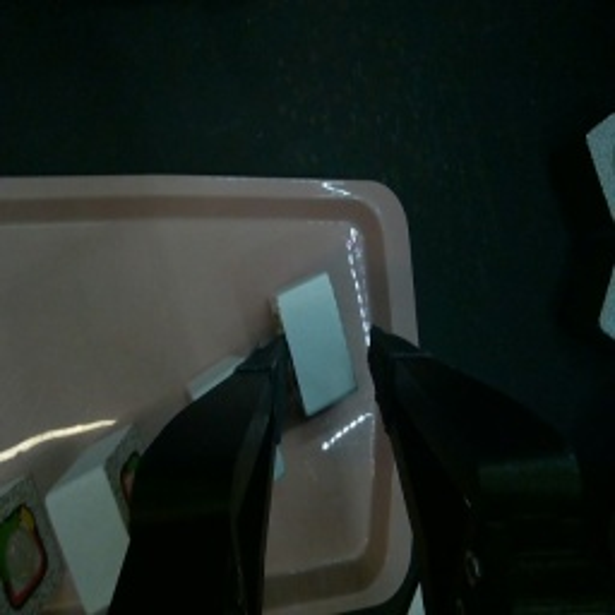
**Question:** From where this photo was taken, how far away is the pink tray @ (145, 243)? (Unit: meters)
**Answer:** 0.167 meters

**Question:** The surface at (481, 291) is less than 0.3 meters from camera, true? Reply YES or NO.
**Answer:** YES

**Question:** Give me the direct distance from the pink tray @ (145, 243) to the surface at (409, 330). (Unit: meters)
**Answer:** 0.124 meters

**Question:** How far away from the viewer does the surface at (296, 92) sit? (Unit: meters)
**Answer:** 0.176 meters

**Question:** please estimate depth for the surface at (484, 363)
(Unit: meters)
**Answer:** 0.189 meters

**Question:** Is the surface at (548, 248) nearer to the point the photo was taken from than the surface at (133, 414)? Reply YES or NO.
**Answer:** NO

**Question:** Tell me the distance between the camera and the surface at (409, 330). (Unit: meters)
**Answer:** 0.177 meters

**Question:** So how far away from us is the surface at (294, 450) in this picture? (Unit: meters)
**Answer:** 0.179 meters

